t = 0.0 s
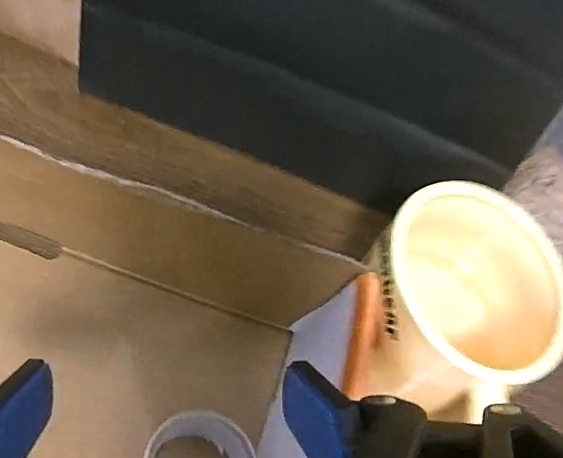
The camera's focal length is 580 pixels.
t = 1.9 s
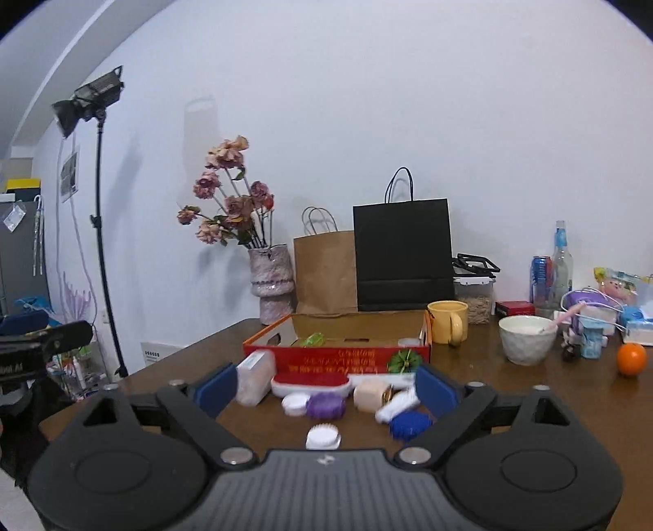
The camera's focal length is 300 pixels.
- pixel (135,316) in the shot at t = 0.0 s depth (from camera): 26.3 cm
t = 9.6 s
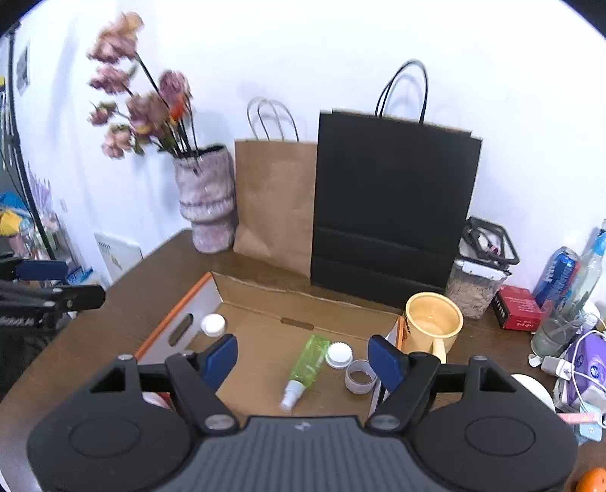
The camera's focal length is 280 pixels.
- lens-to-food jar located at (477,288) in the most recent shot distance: 43.9 cm
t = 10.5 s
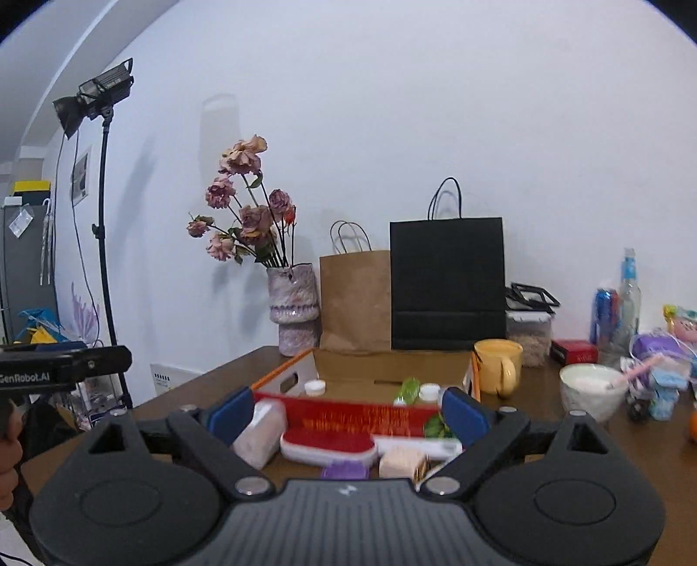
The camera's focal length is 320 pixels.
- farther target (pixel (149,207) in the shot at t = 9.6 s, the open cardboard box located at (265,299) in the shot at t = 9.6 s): Pixel (149,207) in the shot at t = 9.6 s
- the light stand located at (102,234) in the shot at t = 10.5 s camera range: 80.0 cm
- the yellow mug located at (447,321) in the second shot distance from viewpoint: 61.4 cm
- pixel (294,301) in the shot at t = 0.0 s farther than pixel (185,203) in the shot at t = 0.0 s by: 3.4 cm
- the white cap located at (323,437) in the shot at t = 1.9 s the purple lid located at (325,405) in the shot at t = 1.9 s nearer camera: The white cap
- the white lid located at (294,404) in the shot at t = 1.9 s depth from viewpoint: 42.1 cm
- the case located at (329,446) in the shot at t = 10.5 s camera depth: 38.7 cm
